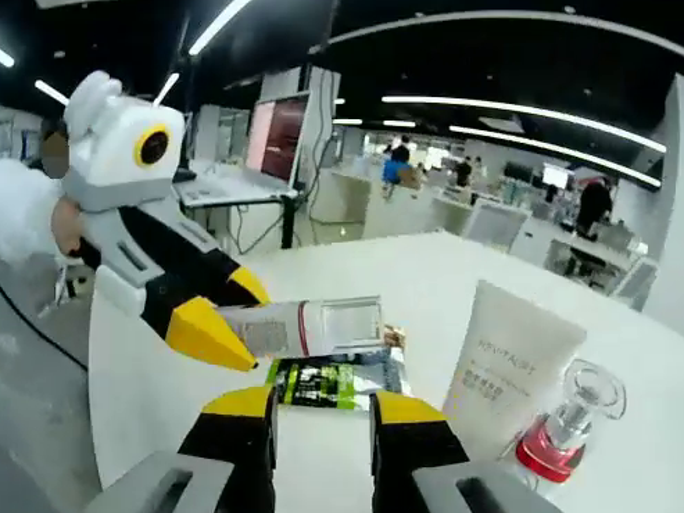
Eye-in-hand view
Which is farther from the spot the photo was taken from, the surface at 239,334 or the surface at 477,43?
the surface at 477,43
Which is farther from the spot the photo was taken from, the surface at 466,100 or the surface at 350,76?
the surface at 350,76
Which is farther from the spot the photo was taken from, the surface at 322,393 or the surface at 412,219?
the surface at 412,219
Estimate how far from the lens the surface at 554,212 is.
around 9.6 ft
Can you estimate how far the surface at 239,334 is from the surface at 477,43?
around 12.9 ft
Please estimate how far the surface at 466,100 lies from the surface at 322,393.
around 16.2 ft
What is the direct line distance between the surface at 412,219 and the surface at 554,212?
around 6.5 ft
